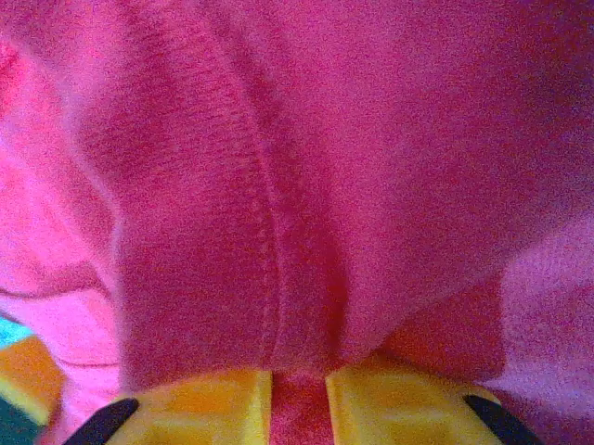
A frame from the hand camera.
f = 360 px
distance camera to pixel column 427, row 270:
64 mm
lens-to-pixel column 235, row 134 distance:
62 mm
depth to pixel column 173, row 109:
64 mm
pixel column 276, row 98 z distance from camera:
61 mm
distance camera to pixel column 303, row 155:
63 mm
sensor-to-pixel column 151, row 364 distance:
72 mm
